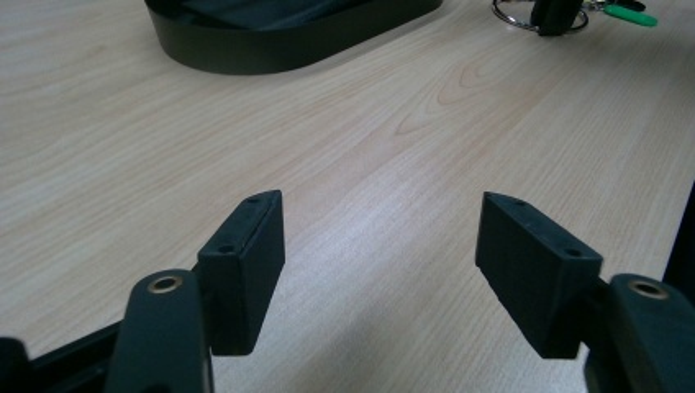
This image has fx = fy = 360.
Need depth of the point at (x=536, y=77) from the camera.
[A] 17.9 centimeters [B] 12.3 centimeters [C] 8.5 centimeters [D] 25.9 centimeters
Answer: D
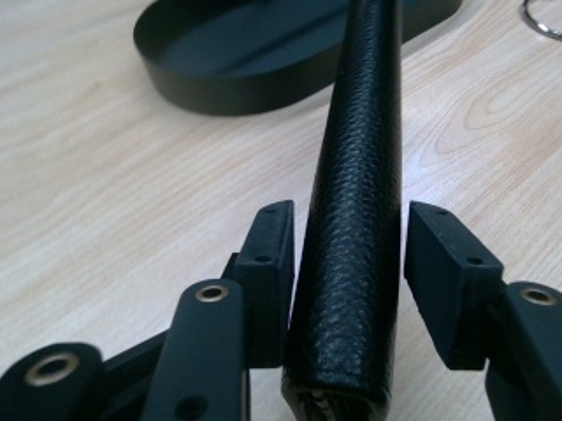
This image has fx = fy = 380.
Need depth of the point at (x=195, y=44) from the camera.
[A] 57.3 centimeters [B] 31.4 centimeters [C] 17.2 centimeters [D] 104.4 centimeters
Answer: B
